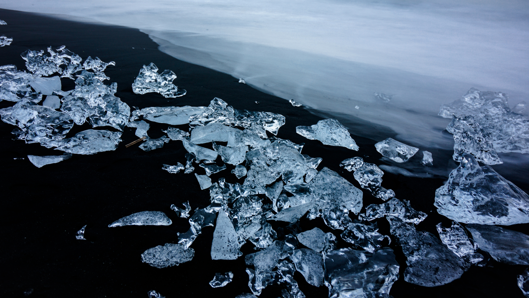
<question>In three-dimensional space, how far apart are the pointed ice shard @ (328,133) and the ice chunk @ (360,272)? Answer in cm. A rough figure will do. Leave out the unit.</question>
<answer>127</answer>
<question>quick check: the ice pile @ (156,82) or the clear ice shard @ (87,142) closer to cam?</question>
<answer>clear ice shard</answer>
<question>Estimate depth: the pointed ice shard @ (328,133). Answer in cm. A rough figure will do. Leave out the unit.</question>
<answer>252</answer>
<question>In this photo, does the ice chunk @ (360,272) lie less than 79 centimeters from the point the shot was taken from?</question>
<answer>Nope</answer>
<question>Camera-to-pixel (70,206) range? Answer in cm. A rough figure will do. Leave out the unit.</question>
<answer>170</answer>
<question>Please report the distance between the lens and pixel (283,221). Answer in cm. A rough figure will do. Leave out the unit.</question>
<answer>179</answer>
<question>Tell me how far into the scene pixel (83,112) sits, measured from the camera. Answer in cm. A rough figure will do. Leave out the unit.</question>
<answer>245</answer>
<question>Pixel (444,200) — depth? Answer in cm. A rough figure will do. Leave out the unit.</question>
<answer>199</answer>
